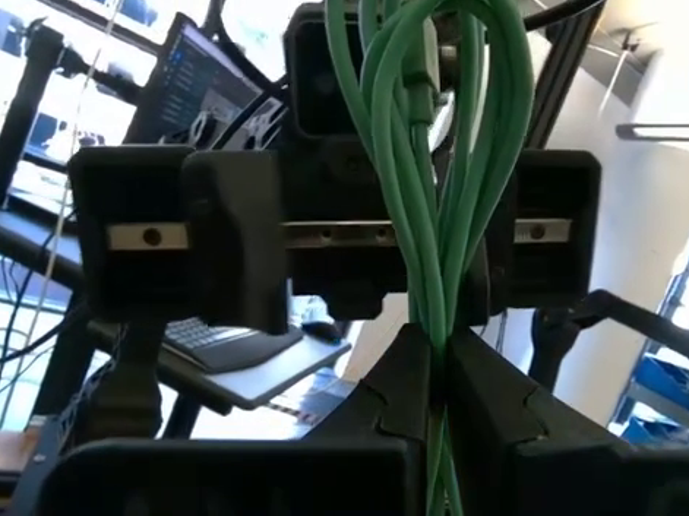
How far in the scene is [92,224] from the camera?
0.555ft

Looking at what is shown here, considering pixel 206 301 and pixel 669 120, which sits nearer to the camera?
pixel 206 301

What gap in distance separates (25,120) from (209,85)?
39.8cm

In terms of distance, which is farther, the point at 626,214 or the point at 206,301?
the point at 626,214

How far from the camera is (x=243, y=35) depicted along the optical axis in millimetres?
3110

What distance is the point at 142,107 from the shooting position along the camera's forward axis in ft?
2.94

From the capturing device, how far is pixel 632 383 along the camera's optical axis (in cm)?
340.5

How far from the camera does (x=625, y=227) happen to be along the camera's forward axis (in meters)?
3.06

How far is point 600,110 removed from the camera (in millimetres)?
3204

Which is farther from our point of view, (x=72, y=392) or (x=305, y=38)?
(x=72, y=392)

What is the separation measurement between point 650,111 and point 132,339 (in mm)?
3460

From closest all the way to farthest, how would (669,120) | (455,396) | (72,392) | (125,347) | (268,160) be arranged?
(455,396) → (268,160) → (125,347) → (72,392) → (669,120)

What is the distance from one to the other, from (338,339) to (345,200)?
1.19 meters

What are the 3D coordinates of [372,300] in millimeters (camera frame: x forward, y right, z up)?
(191, 12, -17)

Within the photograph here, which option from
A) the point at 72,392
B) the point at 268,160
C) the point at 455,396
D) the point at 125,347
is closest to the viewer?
the point at 455,396

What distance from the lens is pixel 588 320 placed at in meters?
0.81

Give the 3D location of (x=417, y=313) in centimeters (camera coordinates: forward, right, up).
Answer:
(10.1, 1.6, -1.2)

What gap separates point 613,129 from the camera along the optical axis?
314.3 centimetres

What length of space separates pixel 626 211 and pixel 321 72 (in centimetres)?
347.7

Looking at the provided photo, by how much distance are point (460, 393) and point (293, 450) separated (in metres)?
0.05

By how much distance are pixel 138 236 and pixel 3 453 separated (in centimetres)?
57.6

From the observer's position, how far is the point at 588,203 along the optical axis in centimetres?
17.3

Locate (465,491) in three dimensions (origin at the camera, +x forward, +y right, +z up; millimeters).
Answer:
(77, 20, -39)
